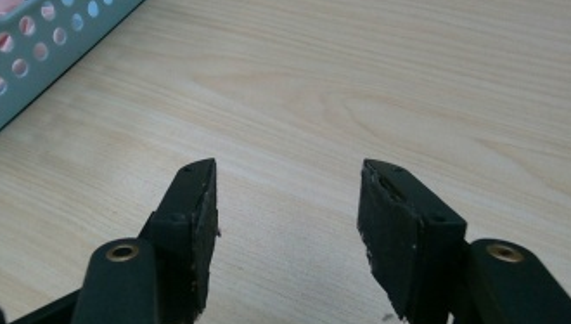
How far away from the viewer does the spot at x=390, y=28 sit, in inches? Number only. 10.1
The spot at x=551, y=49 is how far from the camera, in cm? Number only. 25.0
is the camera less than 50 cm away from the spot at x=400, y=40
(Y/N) Y
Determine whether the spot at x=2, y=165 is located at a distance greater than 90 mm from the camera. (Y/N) Y
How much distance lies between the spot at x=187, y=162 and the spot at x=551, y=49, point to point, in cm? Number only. 23.7
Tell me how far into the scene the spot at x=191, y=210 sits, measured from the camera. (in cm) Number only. 7.3
